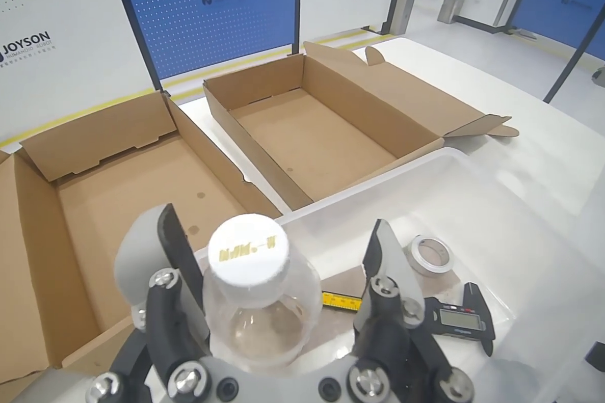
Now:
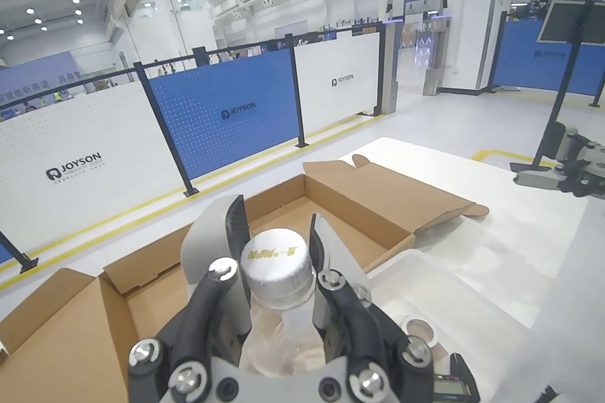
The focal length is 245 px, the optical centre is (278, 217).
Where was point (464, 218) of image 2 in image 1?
[488, 138]
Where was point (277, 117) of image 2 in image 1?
[271, 15]
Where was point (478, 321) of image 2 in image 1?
[512, 246]
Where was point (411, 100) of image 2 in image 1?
[423, 24]
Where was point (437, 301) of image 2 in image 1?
[459, 220]
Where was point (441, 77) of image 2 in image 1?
[461, 4]
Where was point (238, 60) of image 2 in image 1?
out of view
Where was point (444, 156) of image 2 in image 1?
[471, 69]
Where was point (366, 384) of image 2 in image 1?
on the gripper
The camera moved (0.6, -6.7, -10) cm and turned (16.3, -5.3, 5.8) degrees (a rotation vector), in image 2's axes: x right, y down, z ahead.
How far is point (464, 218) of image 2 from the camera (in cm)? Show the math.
Same point in image 1: (488, 138)
Lens distortion: too large to triangulate
Depth by eye ≈ 51.8 cm
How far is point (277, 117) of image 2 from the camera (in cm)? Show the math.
Same point in image 1: (271, 15)
Lens distortion: too large to triangulate
Depth by eye ≈ 275.2 cm
